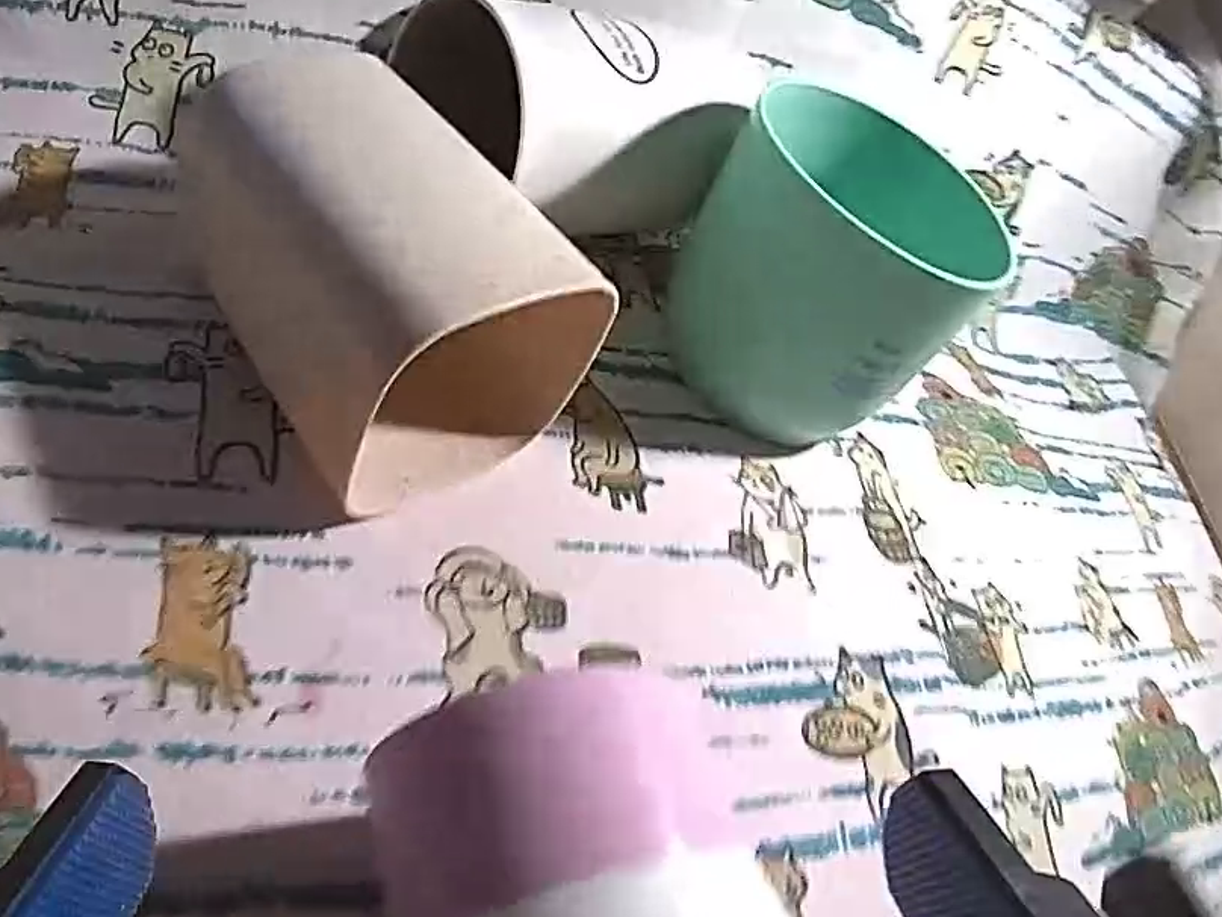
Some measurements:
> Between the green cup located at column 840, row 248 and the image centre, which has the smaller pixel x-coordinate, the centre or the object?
The centre.
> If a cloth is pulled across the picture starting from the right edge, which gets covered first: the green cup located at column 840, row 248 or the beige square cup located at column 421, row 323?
The green cup.
